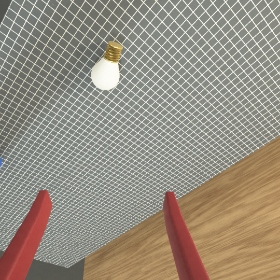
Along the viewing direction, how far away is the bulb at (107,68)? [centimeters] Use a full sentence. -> The picture puts the bulb at (107,68) at a depth of 37.1cm.
